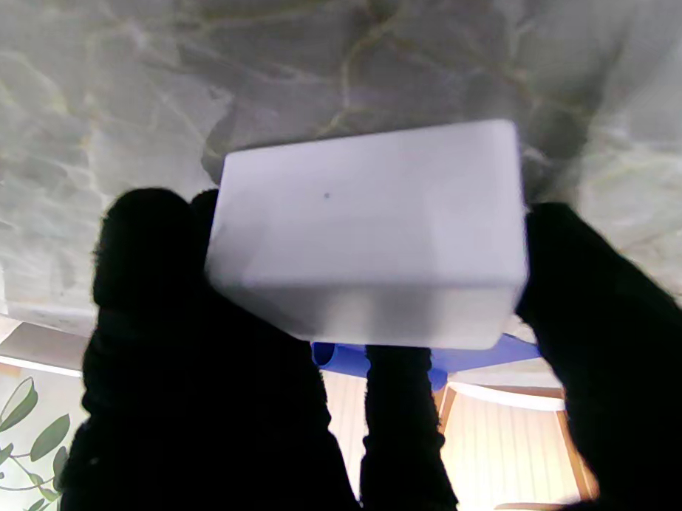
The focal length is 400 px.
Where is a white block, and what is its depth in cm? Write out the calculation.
Position in the image: (368, 254)
Edge pixels: (210, 245), (523, 233)
Size in pixels = √((523 − 210)² + (245 − 233)²) = 313 px
Real size ≈ 5.4 cm
Distance from the camera = focal length × real size / size in pixels = 400 × 5.4 / 313 = 6.9 cm
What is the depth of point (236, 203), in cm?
7.7
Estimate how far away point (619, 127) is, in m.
0.066
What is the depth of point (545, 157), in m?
0.076
